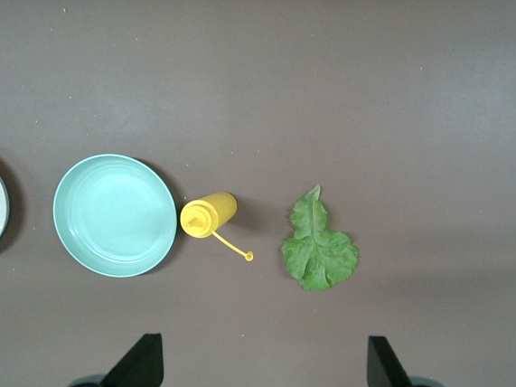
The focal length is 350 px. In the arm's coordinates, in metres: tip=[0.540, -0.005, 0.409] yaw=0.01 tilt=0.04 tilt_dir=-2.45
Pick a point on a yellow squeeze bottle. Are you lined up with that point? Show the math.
Yellow squeeze bottle: pixel (206, 216)
Going straight down, the gripper lands at: (290, 218)
Offset right in the image ≈ -0.097 m
Offset up in the image ≈ 0.024 m
Image right, in the arm's axes = (cos(yaw), sin(yaw)) = (cos(0.01), sin(0.01)) = (1.000, 0.010)
Image up, in the arm's axes = (-sin(yaw), cos(yaw)) = (-0.010, 1.000)
Move = offset right * image right + offset up * image up = -0.097 * (1.000, 0.010) + 0.024 * (-0.010, 1.000) = (-0.097, 0.023) m
Target = tip + move = (0.540, -0.005) + (-0.097, 0.023) = (0.443, 0.018) m
Length of the move = sqrt((-0.097)^2 + 0.023^2) = 0.100 m
Lined up (within 0.02 m)? 0.100 >= 0.02, so no
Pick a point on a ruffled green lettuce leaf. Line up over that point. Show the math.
Ruffled green lettuce leaf: pixel (319, 244)
Going straight down, the gripper lands at: (290, 218)
Offset right in the image ≈ 0.047 m
Offset up in the image ≈ -0.040 m
Image right, in the arm's axes = (cos(yaw), sin(yaw)) = (cos(0.01), sin(0.01)) = (1.000, 0.010)
Image up, in the arm's axes = (-sin(yaw), cos(yaw)) = (-0.010, 1.000)
Move = offset right * image right + offset up * image up = 0.047 * (1.000, 0.010) + (-0.040) * (-0.010, 1.000) = (0.047, -0.040) m
Target = tip + move = (0.540, -0.005) + (0.047, -0.040) = (0.587, -0.045) m
Length of the move = sqrt(0.047^2 + (-0.040)^2) = 0.062 m
Already lined up (within 0.02 m)? 0.062 >= 0.02, so no
